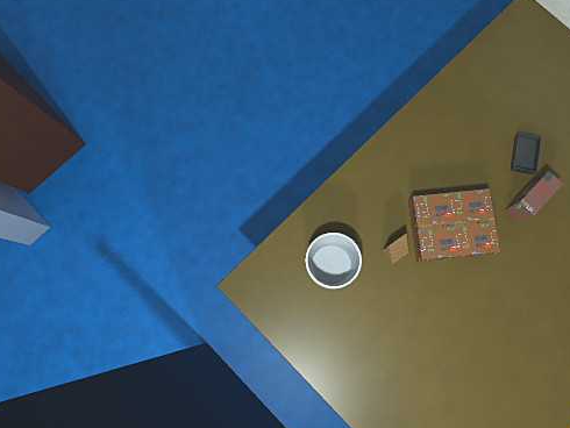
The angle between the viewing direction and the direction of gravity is 12°.
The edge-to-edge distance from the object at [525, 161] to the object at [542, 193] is 1.4 cm.
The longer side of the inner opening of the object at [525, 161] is 8.9 cm.
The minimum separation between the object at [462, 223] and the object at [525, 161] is 9.9 cm.
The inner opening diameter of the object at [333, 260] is 11.5 cm.
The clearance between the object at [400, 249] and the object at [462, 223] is 1.5 cm.
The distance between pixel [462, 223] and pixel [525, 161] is 25.8 cm.
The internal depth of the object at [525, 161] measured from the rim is 2.1 cm.
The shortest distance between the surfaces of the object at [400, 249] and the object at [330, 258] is 6.8 cm.
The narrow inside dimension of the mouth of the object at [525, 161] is 5.3 cm.
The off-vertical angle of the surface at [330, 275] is 90°.
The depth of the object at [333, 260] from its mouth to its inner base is 9.7 cm.
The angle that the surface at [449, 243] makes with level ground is 0°.
